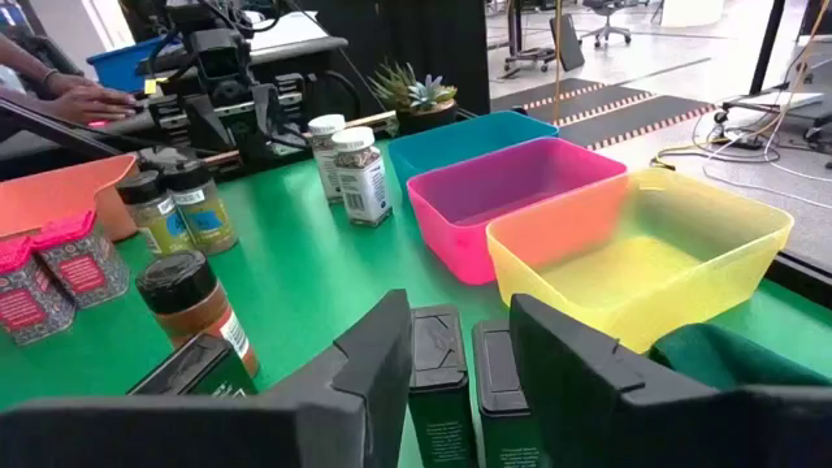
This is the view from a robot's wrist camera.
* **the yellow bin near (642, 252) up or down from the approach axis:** down
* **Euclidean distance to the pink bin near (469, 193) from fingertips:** 0.371 m
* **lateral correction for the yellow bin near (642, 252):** right
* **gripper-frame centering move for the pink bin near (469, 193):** right by 0.042 m, down by 0.064 m
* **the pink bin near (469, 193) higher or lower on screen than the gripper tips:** higher
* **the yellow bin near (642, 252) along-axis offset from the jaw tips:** 0.258 m
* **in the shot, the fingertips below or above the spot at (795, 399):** above
